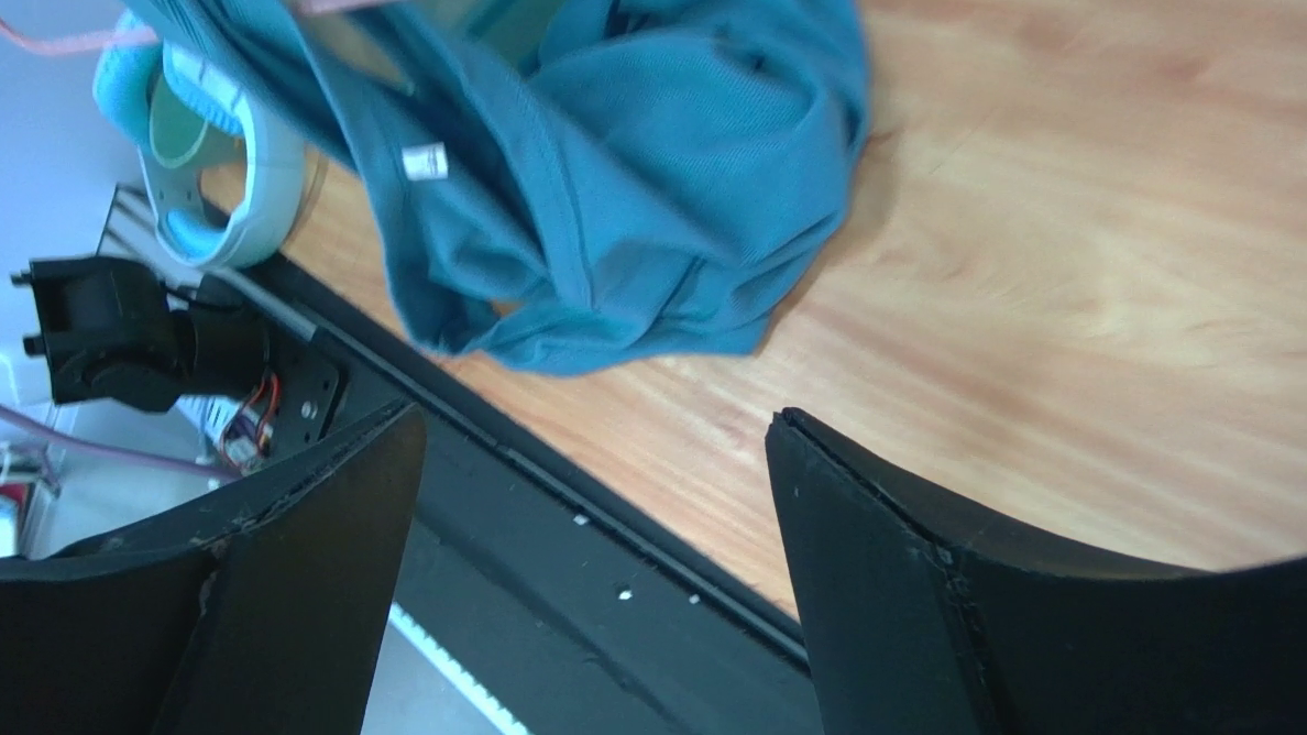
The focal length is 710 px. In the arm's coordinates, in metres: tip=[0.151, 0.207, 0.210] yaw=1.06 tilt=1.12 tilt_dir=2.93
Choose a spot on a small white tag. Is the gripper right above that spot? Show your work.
Small white tag: pixel (424, 160)
Spot straight below the gripper: (823, 435)
Error right in the image ~ -0.119 m
Error up in the image ~ 0.108 m
Image right, in the arm's axes = (cos(yaw), sin(yaw)) = (cos(1.06), sin(1.06)) = (0.489, 0.872)
Image up, in the arm's axes = (-sin(yaw), cos(yaw)) = (-0.872, 0.489)
Move = error right * image right + error up * image up = -0.119 * (0.489, 0.872) + 0.108 * (-0.872, 0.489) = (-0.152, -0.051) m
Goal = tip + move = (0.151, 0.207) + (-0.152, -0.051) = (-0.001, 0.156) m
Distance to move = sqrt((-0.152)**2 + (-0.051)**2) = 0.160 m
Lined up (within 0.02 m)? 0.160 >= 0.02, so no
